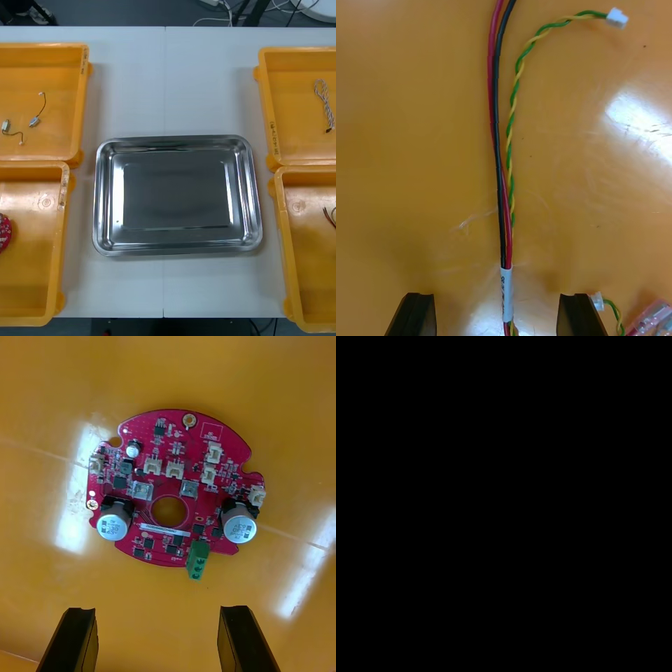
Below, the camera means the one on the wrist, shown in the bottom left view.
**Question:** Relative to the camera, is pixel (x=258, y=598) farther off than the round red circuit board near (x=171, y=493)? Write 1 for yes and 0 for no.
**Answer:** 1

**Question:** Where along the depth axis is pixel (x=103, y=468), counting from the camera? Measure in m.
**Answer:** roughly 0.139 m

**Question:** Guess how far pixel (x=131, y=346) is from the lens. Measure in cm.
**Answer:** roughly 13.1 cm

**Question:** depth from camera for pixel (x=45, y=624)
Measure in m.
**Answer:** roughly 0.188 m

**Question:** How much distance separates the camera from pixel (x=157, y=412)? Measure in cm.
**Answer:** roughly 12.6 cm

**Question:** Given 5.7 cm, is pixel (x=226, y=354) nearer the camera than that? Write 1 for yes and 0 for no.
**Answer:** 0

